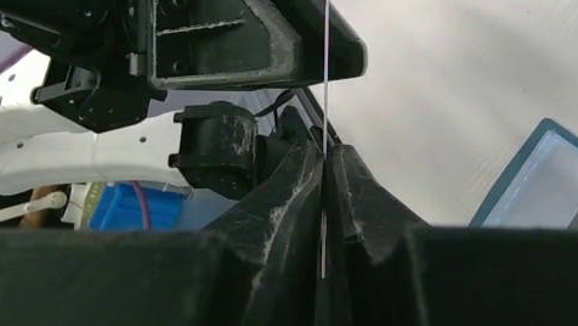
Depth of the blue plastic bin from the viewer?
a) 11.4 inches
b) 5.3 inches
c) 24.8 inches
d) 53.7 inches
c
